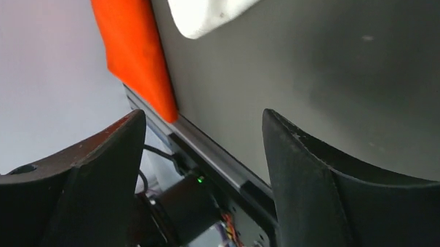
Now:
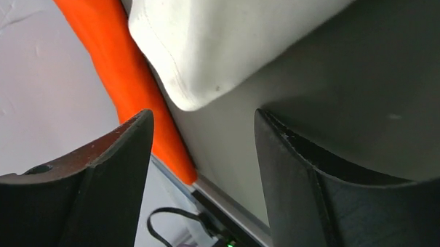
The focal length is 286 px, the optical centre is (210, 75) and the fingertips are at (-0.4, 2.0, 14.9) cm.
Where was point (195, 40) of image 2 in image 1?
out of view
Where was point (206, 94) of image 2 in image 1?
[211, 21]
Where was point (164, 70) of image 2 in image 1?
out of view
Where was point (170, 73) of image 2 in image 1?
out of view
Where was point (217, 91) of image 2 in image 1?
[221, 18]
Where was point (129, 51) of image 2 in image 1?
out of view
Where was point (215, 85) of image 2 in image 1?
[220, 12]
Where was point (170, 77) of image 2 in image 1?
out of view
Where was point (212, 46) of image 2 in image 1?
out of view
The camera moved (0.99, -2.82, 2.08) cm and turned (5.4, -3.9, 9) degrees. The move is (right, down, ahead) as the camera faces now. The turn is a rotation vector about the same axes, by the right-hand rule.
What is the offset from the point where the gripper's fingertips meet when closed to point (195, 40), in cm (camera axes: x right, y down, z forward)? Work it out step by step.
Same point in image 1: out of view, so can't triangulate
Depth by eye ≈ 13.4 cm
Right of the camera = (x − centre x) × depth / focal length = (195 − 210) × 13.4 / 286 = -0.7 cm
Down from the camera = (y − centre y) × depth / focal length = (40 − 75) × 13.4 / 286 = -1.6 cm
From the fingertips = (right, down, depth) − fingertips = (-0.7, -1.6, 13.4) − (-0.4, 2.0, 14.9) = (-0.3, -3.6, -1.5) cm
Between the fingers? no
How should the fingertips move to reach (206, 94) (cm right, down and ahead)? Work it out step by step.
Same point in image 1: (211, 21)
Lens distortion: small
With the camera's turn undone = (211, 21) rotated by (-5.4, 3.9, -9) degrees = (224, 47)
Shift in y = 47 − 94 = -47 px
Pixels from centre = 47 − 75 = -28 px
Depth = (focal length × move down − pixels from centre × move ahead) / shift = (286 × (-2.82) − (-28) × 2.08) / (-47) = (-806.52 − (-58.24)) / (-47) = -748.28 / (-47) = 15.9 cm
Right of the camera = (x − centre x) × depth / focal length = (206 − 210) × 15.9 / 286 = -0.2 cm
Down from the camera = (y − centre y) × depth / focal length = (94 − 75) × 15.9 / 286 = 1.1 cm
From the fingertips = (right, down, depth) − fingertips = (-0.2, 1.1, 15.9) − (-0.4, 2.0, 14.9) = (0.2, -0.9, 1.0) cm
Between the fingers? maybe
